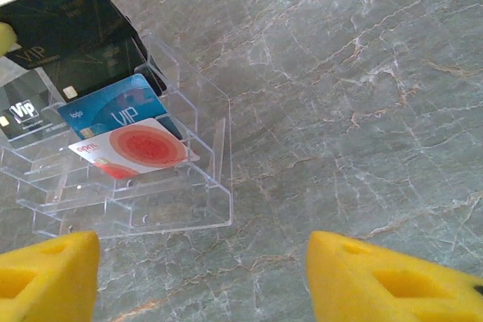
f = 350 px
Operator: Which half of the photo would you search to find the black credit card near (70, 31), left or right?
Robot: left
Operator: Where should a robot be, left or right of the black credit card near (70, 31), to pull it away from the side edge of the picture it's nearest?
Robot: right
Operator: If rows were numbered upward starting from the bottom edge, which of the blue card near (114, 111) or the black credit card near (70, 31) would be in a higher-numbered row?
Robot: the black credit card
